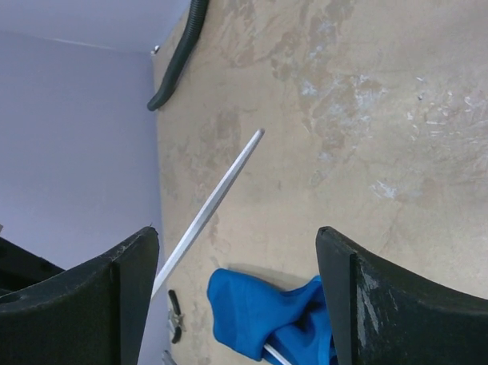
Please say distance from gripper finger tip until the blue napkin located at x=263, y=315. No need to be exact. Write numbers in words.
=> twenty-four centimetres
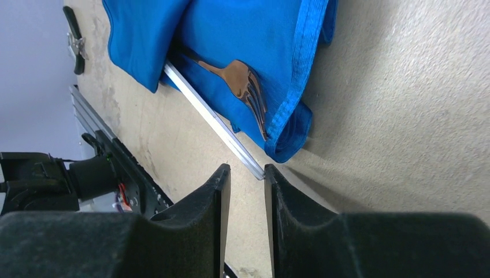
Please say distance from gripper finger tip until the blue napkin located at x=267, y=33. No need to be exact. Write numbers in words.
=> seven centimetres
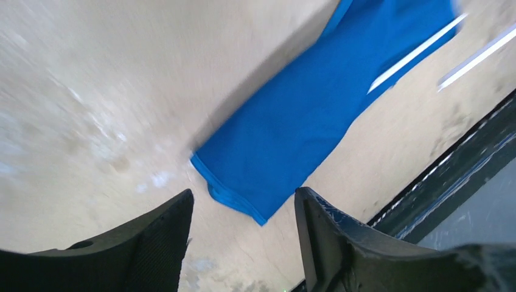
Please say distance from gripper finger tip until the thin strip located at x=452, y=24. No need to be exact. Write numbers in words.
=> twenty-three centimetres
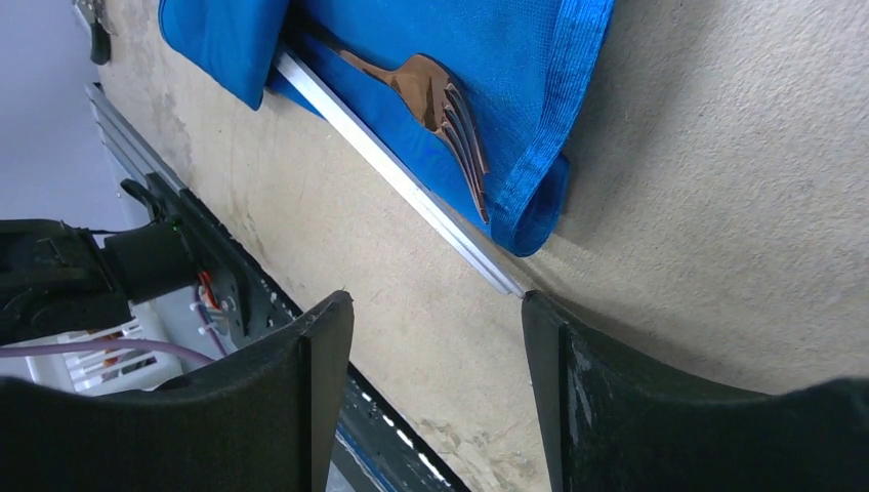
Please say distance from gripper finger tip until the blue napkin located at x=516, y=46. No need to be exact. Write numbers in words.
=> eight centimetres
